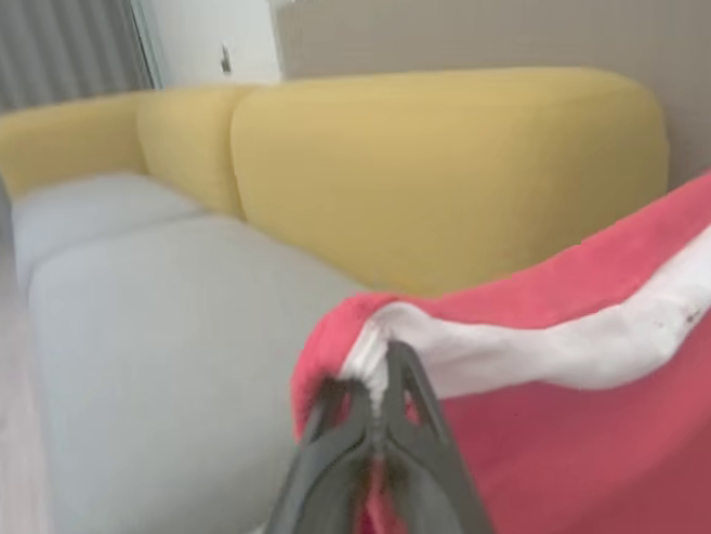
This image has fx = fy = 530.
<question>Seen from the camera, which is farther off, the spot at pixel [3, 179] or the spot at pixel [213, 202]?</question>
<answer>spot at pixel [3, 179]</answer>
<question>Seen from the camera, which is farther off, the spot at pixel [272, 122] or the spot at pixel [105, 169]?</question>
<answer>spot at pixel [105, 169]</answer>
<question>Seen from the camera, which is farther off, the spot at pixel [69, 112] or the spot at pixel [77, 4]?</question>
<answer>spot at pixel [77, 4]</answer>
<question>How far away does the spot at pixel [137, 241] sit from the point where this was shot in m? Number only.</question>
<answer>1.38</answer>
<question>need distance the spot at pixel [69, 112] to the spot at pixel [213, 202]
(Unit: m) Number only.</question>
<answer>1.22</answer>
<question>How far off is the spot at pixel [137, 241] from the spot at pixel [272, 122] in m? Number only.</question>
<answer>0.46</answer>
